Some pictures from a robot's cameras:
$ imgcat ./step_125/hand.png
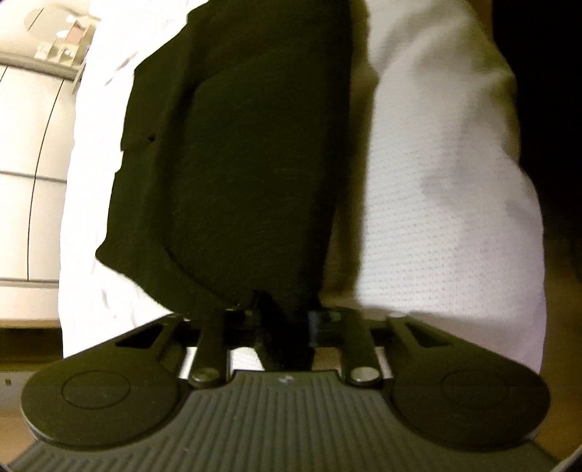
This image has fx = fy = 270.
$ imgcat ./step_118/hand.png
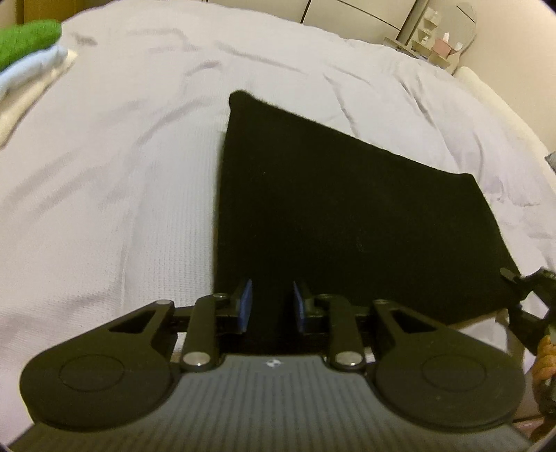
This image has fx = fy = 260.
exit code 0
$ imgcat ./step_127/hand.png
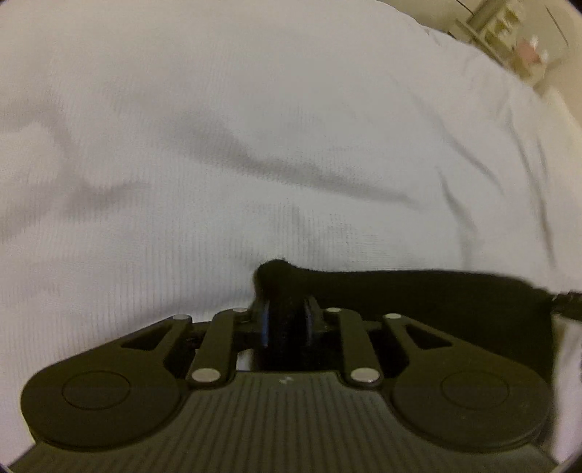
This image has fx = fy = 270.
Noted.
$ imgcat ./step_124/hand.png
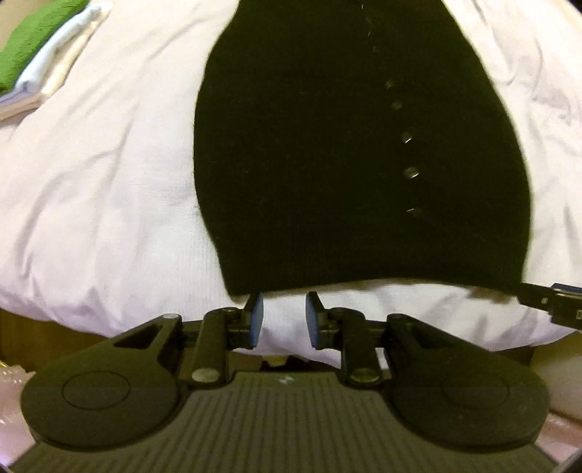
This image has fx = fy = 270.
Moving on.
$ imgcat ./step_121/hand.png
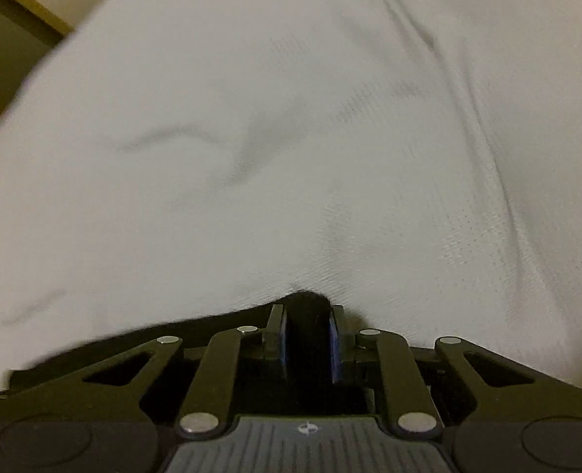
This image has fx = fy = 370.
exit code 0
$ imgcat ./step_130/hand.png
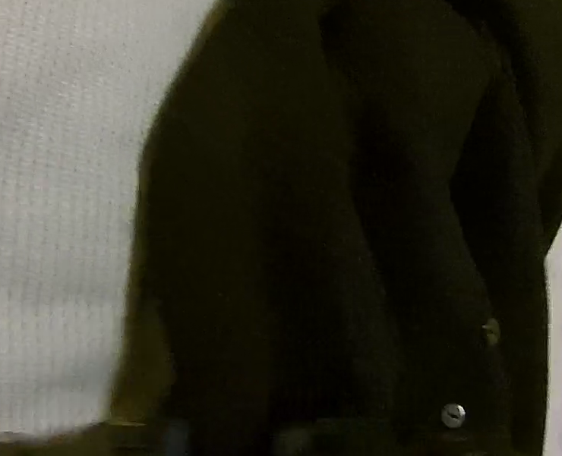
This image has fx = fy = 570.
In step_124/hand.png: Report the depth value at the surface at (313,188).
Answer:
22.6 centimeters
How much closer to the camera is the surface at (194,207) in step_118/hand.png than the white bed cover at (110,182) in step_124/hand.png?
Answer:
4.6 centimeters
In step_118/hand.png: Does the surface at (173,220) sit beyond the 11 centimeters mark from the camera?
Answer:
Yes
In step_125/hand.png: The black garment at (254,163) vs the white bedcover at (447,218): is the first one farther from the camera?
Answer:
Yes
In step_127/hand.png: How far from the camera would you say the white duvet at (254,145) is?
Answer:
19.1 centimeters
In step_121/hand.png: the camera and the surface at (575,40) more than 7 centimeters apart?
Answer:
Yes
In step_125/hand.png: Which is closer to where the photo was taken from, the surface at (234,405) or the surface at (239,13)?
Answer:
The surface at (234,405)
